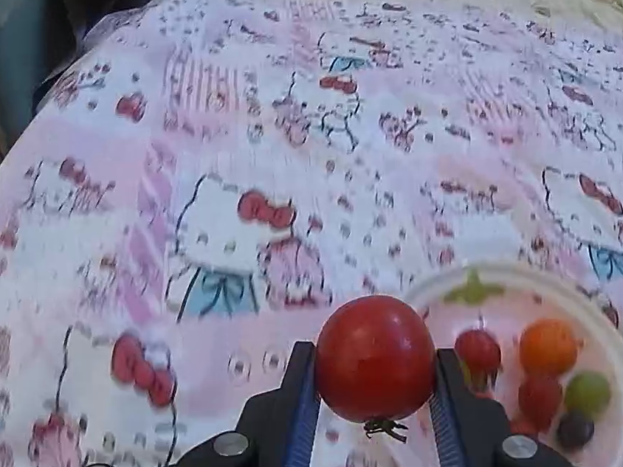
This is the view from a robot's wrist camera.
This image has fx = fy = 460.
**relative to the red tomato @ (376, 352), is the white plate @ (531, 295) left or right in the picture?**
right

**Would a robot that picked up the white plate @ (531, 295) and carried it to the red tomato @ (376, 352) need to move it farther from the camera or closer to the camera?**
closer

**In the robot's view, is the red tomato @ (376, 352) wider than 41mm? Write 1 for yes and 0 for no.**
0

